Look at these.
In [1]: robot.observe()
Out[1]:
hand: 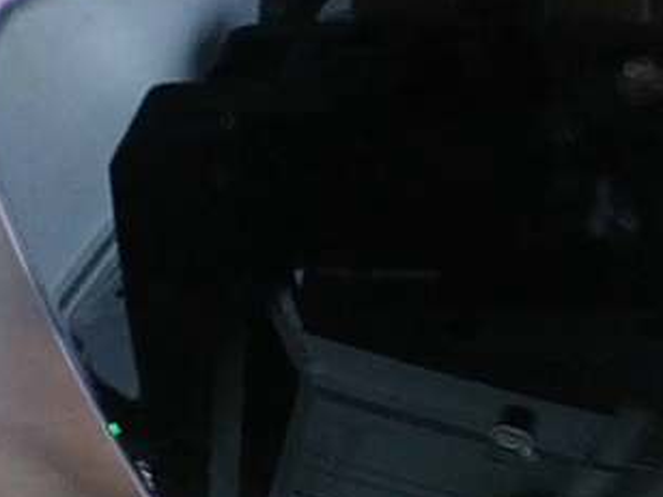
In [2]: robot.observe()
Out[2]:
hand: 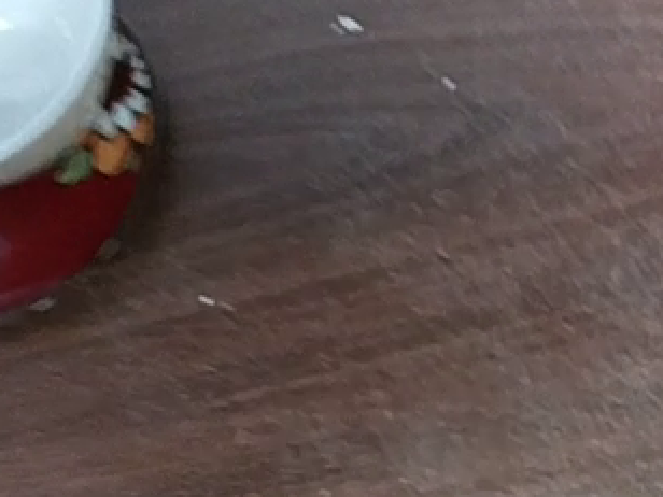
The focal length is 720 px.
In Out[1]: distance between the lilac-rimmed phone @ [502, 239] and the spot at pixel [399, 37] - 1.6 centimeters
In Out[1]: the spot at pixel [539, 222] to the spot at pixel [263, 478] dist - 3.6 centimeters
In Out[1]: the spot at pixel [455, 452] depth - 6.0 centimeters
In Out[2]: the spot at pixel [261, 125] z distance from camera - 31.7 centimeters
